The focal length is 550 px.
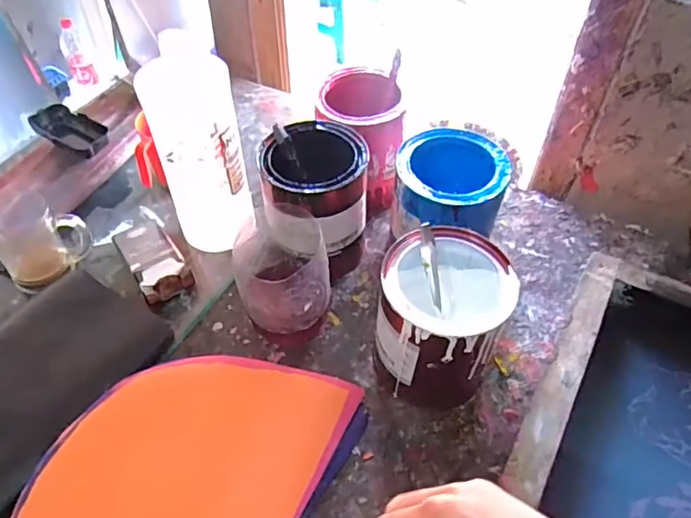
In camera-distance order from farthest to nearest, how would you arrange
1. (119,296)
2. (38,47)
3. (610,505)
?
1. (38,47)
2. (119,296)
3. (610,505)

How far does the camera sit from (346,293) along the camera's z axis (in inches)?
24.06

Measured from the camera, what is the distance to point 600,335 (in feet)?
1.723

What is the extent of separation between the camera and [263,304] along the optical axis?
511mm

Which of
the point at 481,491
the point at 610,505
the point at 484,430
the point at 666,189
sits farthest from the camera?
the point at 666,189

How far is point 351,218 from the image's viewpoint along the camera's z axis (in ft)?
1.882

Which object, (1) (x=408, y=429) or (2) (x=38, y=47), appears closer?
(1) (x=408, y=429)

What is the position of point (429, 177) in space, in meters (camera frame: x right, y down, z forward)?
(0.086, -0.084, 0.569)

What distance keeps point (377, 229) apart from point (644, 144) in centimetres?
34.4

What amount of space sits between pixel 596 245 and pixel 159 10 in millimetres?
613

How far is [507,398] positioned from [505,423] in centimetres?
2.7

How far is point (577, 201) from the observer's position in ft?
2.535

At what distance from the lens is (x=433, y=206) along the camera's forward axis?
52.5 cm

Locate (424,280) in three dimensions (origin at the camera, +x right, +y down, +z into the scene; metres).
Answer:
(0.070, 0.019, 0.493)

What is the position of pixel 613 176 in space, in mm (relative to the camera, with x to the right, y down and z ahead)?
(350, -108, 724)

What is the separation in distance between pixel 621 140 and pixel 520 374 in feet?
1.124

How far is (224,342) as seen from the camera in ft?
1.866

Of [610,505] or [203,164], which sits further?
[203,164]

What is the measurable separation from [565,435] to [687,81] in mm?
415

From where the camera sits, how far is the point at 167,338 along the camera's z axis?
559 mm

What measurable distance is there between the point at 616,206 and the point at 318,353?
1.519ft

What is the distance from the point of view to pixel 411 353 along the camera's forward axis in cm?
46.2
